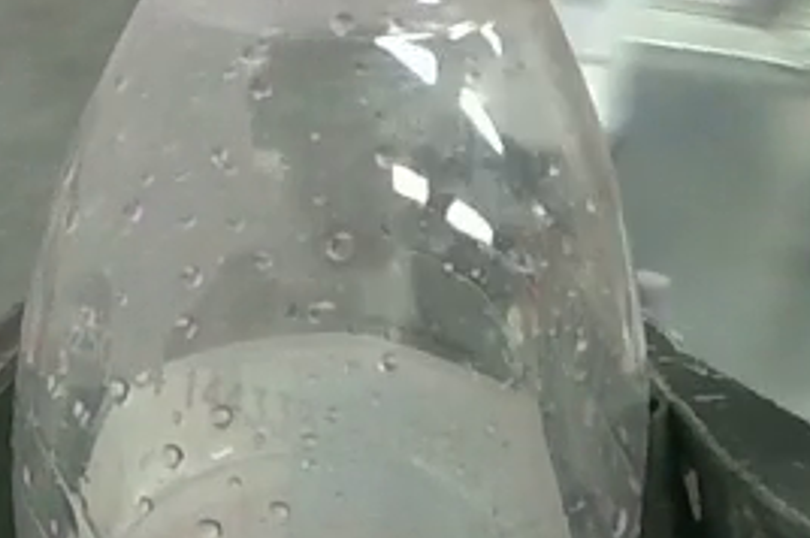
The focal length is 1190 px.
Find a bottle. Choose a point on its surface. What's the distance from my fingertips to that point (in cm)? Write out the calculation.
Where the fingertips would meet: pixel (325, 285), depth ≈ 14.9 cm
Bottle: pixel (336, 373), depth ≈ 8.8 cm
Ahead = object depth - fingertip depth = 8.8 - 14.9 = -6.1 cm
Right of the fingertips ≈ 0.2 cm
Down from the fingertips ≈ -0.1 cm
Distance = √(ahead² + right² + down²) = √((-6.1)² + 0.2² + (-0.1)²) = 6.1 cm
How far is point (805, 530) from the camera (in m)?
0.070
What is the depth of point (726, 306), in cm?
67.5
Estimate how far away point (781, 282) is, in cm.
69.3
